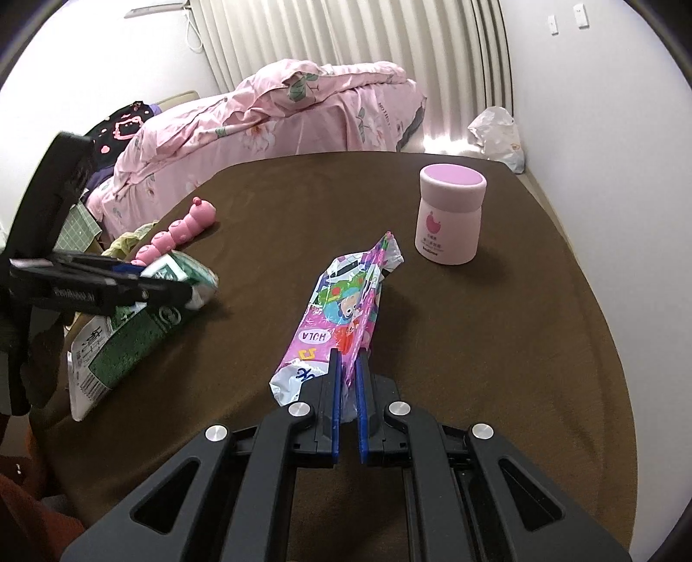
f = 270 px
**Question:** How far away does the surface at column 370, row 184 sit from the point where this was shot, in centimeters? Roughly is fine. Answer in JSON.
**Answer:** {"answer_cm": 31}

**Question:** How far away does the surface at column 178, row 364 sit from the point where this was shot, in centimeters? Roughly is fine. Answer in JSON.
**Answer:** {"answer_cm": 15}

**Question:** How far away does the surface at column 399, row 237 sit from the point where this was shot, in centimeters? Roughly is fine. Answer in JSON.
**Answer:** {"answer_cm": 23}

